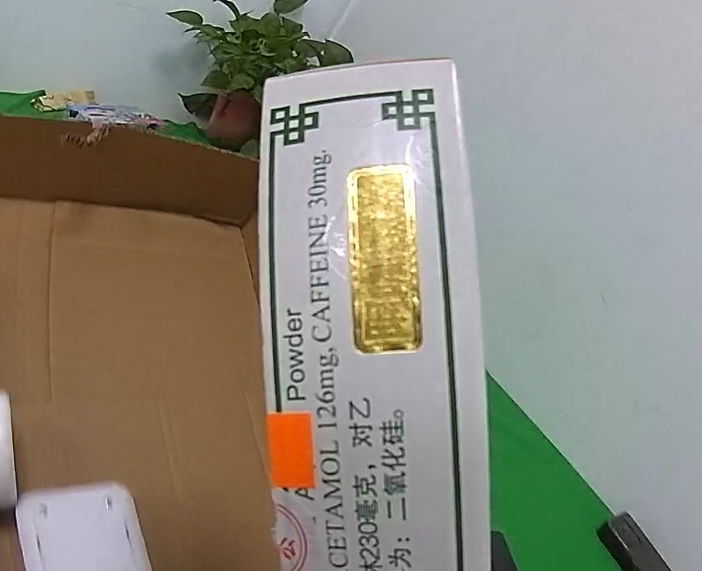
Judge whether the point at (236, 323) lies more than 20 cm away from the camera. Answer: yes
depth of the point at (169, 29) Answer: 104.6 cm
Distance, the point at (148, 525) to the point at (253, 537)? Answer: 6.7 cm
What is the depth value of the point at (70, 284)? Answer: 30.5 cm
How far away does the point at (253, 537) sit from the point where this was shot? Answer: 27.1 cm
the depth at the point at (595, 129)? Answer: 65.6 cm
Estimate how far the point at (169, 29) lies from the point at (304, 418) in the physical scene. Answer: 124.9 cm
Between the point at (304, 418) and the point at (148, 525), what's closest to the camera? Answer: the point at (304, 418)
